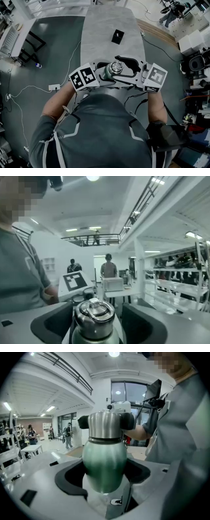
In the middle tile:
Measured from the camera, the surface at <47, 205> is 11.0ft away.
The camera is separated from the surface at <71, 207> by 13.5ft.
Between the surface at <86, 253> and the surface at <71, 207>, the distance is 11.0ft.
